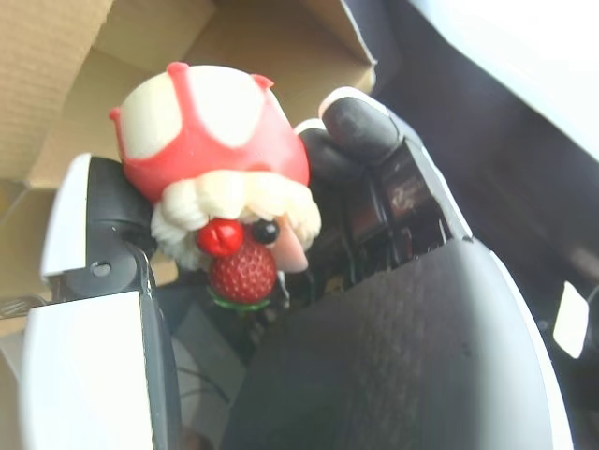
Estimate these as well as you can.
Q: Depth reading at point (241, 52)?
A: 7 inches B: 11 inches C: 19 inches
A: B
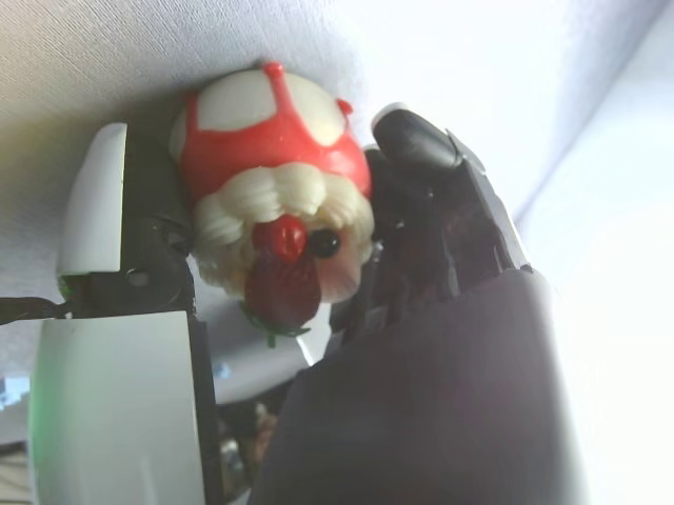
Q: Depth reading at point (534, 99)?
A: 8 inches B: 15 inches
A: A
